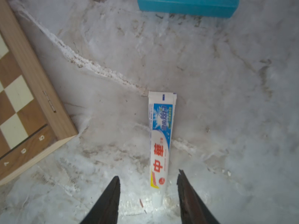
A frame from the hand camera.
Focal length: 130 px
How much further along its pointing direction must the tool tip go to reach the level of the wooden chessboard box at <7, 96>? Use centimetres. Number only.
5.3

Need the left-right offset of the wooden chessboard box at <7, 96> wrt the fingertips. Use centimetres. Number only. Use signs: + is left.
14.1

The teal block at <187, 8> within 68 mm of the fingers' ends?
No

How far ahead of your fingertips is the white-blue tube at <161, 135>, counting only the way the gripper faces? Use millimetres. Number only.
37

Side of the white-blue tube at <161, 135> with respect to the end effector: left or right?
right

